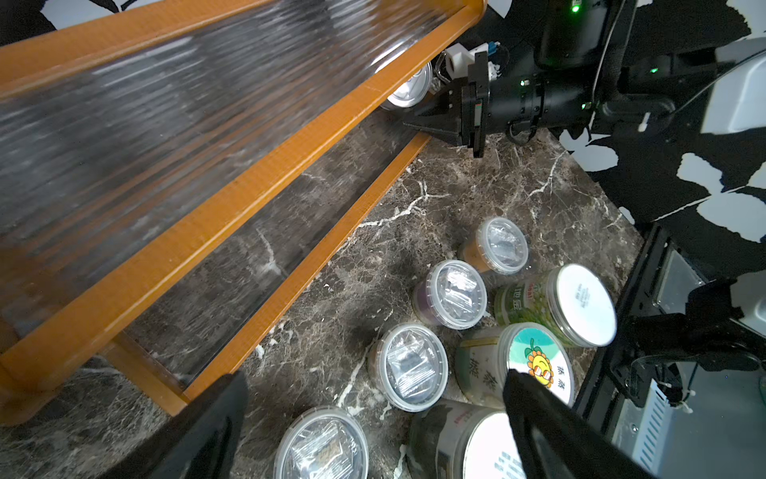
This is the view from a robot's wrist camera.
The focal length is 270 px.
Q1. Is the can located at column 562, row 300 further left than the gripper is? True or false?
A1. false

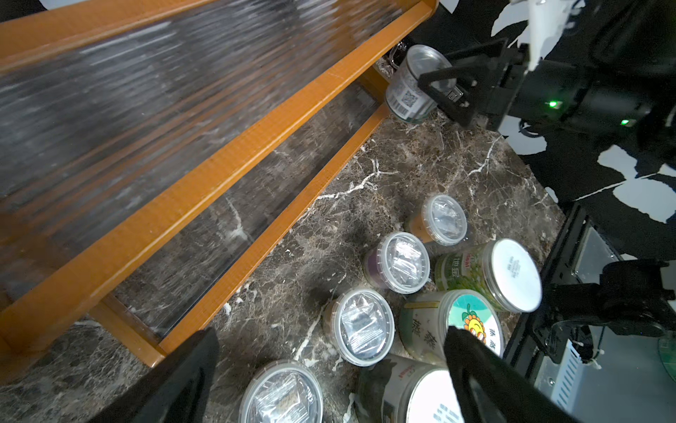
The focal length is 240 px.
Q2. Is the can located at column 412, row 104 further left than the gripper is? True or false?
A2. false

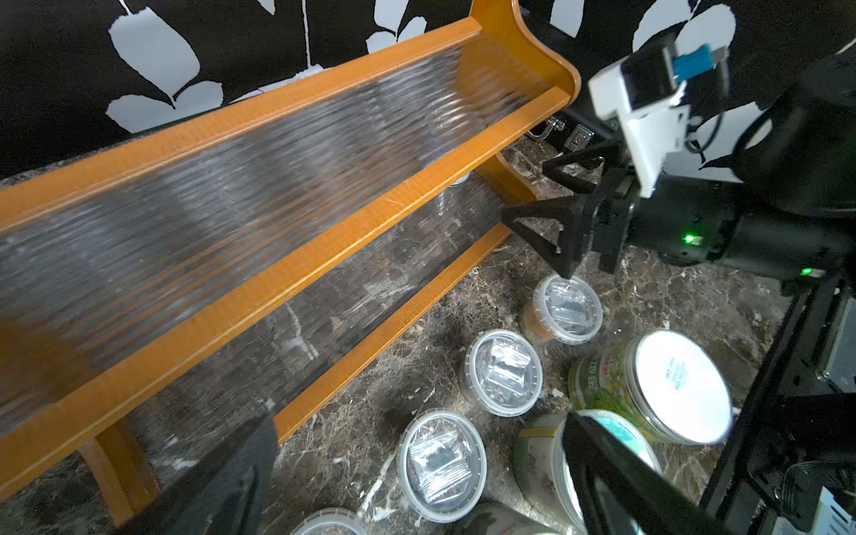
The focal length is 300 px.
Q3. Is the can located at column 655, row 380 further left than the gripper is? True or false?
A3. false

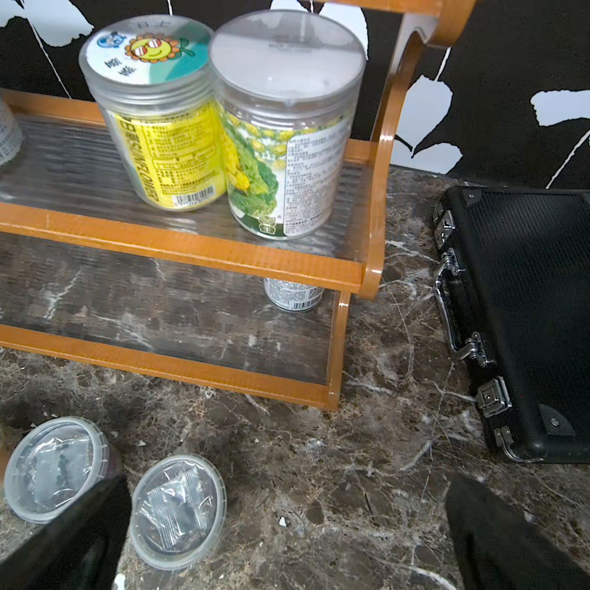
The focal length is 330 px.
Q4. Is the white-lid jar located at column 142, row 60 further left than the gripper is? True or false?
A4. true

